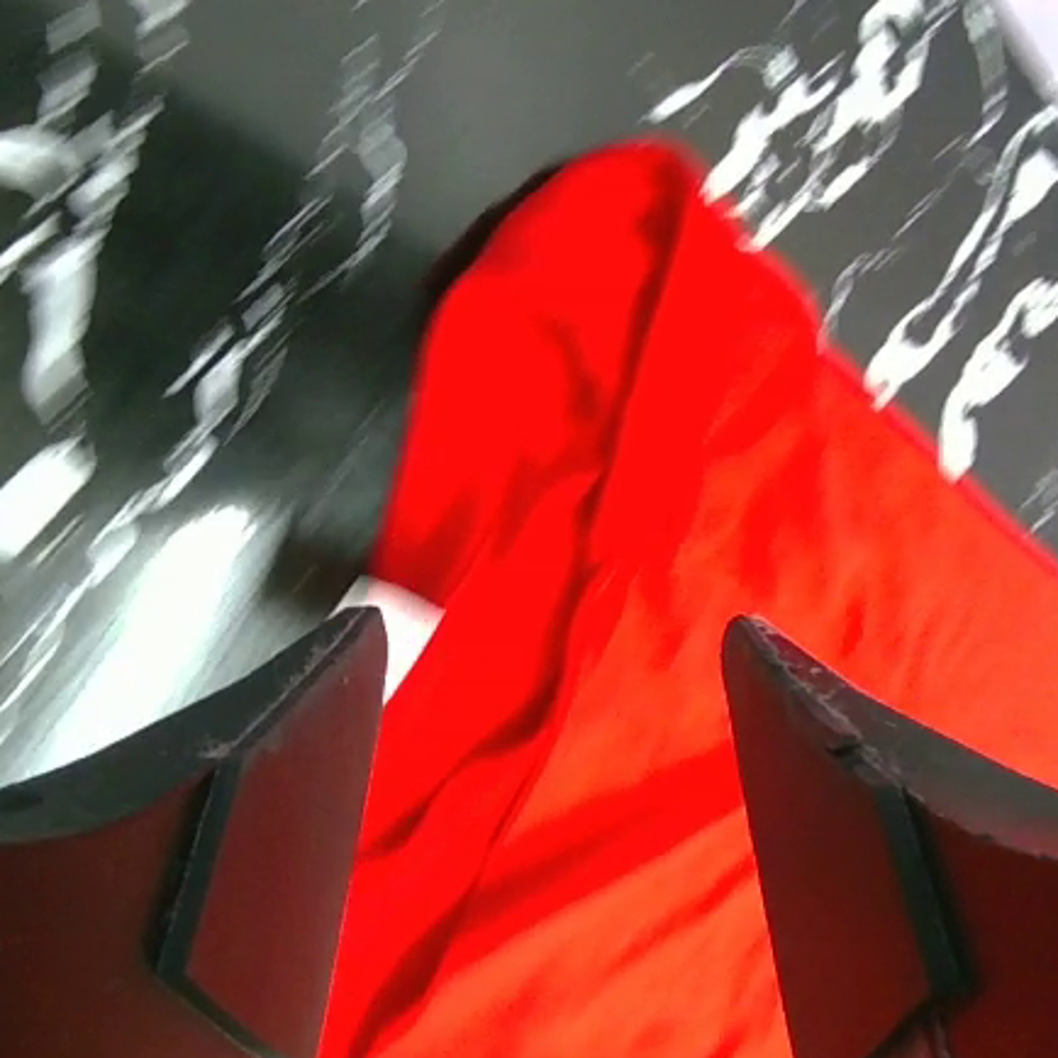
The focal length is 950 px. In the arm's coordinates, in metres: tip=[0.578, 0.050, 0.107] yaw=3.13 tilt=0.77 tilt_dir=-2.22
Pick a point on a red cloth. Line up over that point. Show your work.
Red cloth: pixel (642, 466)
Going straight down, the gripper lands at: (369, 503)
Gap right in the image ~ 0.067 m
Gap up in the image ~ 0.006 m
Image right, in the arm's axes = (cos(yaw), sin(yaw)) = (cos(3.13), sin(3.13)) = (-1.000, 0.012)
Image up, in the arm's axes = (-sin(yaw), cos(yaw)) = (-0.012, -1.000)
Move = gap right * image right + gap up * image up = 0.067 * (-1.000, 0.012) + 0.006 * (-0.012, -1.000) = (-0.067, -0.005) m
Goal = tip + move = (0.578, 0.050) + (-0.067, -0.005) = (0.511, 0.045) m
Length of the move = sqrt((-0.067)**2 + (-0.005)**2) = 0.067 m
Lined up before moving (within 0.02 m)? 0.067 >= 0.02, so no
